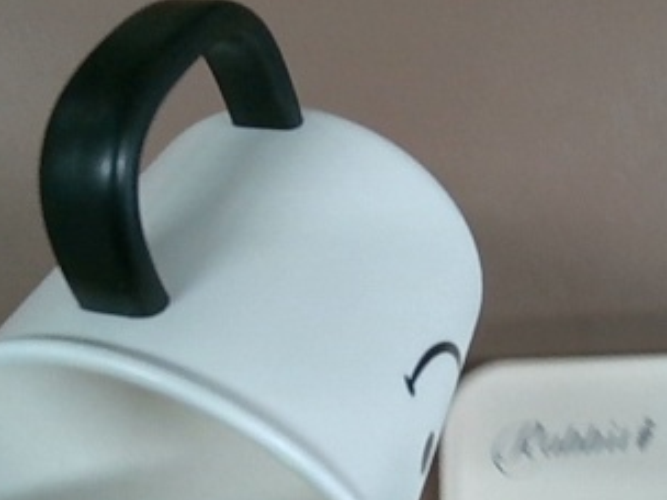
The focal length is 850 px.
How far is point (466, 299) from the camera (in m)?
0.187
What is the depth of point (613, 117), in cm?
43.4
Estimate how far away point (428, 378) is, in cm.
16.5
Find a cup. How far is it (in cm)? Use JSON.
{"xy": [227, 371], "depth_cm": 13.5}
